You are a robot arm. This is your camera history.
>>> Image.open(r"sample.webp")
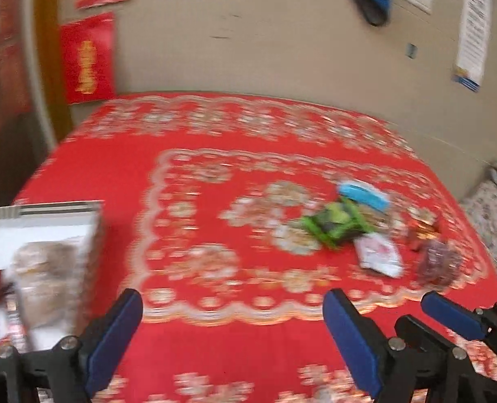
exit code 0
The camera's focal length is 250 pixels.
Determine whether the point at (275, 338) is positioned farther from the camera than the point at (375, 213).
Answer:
No
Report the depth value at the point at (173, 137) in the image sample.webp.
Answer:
42.1 centimeters
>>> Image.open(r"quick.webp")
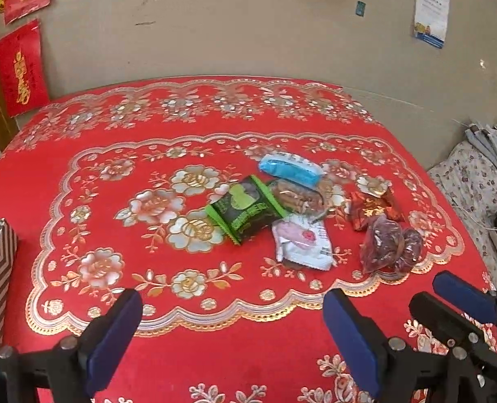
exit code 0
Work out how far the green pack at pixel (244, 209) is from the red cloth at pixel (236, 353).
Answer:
12.8 centimeters
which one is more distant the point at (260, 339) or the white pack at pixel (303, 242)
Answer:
The white pack at pixel (303, 242)
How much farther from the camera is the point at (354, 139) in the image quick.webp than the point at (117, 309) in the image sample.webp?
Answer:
34.1 centimeters
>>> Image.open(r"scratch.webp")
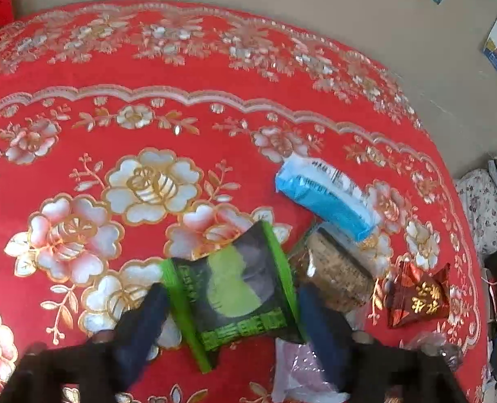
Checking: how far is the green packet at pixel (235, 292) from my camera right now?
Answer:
10.1 centimeters
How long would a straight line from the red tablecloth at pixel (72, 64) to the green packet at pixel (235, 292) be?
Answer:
26.8 centimeters
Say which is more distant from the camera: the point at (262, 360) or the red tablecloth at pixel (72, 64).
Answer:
The red tablecloth at pixel (72, 64)
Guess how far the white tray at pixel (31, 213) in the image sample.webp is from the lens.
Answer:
21.8 centimeters
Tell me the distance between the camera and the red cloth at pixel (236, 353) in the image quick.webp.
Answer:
16.8 centimeters
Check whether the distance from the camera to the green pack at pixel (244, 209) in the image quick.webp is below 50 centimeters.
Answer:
Yes
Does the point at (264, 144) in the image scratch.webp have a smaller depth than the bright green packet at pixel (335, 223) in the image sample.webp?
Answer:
Yes
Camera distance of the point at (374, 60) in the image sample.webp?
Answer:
58.4 centimeters
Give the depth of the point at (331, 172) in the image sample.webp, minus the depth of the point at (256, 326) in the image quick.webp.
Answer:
21.8 centimeters
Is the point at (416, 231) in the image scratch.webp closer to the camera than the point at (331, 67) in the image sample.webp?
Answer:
Yes
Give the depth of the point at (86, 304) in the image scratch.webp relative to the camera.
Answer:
10.2 centimeters
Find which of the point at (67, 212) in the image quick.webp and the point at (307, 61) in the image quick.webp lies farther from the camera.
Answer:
The point at (307, 61) in the image quick.webp
